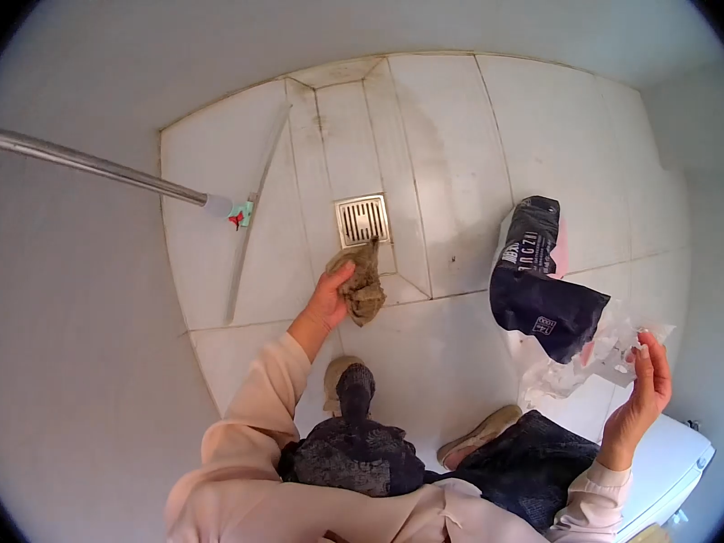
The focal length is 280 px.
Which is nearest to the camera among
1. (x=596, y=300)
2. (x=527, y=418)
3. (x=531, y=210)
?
(x=596, y=300)

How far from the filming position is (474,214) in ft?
1.649

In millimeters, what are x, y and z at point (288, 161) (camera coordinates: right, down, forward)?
(-145, -218, 509)

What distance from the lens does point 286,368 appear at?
0.367 metres

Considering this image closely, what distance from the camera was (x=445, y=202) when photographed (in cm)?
50.5

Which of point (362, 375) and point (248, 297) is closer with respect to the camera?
point (362, 375)

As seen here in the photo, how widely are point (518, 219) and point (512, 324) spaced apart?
0.698 feet

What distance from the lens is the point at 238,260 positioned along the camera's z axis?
0.534m

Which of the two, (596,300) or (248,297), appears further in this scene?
(248,297)

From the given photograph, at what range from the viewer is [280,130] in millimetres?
490

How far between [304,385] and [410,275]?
28.0 centimetres

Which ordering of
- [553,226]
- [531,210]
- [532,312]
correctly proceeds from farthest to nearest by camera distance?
[531,210] > [553,226] > [532,312]

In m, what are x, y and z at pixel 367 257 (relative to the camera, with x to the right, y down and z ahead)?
(0.008, -0.021, 0.436)

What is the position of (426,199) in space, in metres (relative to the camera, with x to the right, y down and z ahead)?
(0.121, -0.136, 0.506)

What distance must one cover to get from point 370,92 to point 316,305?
42.7 cm

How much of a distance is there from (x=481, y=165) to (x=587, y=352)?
1.316 ft

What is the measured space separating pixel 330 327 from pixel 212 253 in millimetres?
313

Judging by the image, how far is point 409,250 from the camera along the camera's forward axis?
0.525 meters

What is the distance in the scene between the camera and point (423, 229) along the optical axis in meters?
0.515

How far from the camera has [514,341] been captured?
10.55 inches

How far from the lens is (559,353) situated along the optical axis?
21.6cm

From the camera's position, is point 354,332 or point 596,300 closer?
point 596,300

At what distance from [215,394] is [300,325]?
407 mm
